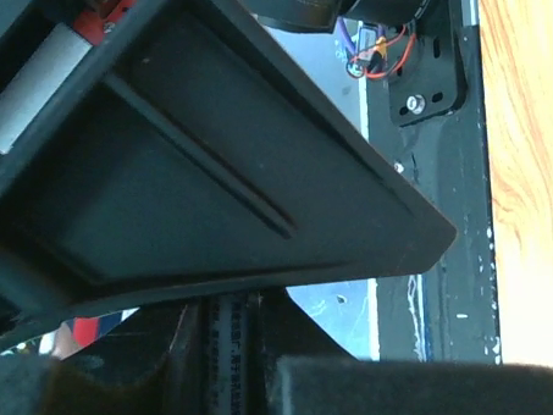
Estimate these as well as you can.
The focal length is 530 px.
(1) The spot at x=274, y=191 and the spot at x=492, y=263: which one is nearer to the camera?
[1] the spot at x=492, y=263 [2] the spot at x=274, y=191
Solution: 2
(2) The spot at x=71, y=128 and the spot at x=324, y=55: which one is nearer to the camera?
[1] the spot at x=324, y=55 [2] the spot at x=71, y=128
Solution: 2
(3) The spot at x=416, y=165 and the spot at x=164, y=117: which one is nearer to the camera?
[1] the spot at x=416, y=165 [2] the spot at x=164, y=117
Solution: 2
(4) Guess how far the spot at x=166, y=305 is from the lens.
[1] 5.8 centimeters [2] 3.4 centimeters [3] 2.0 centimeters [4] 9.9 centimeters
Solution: 4
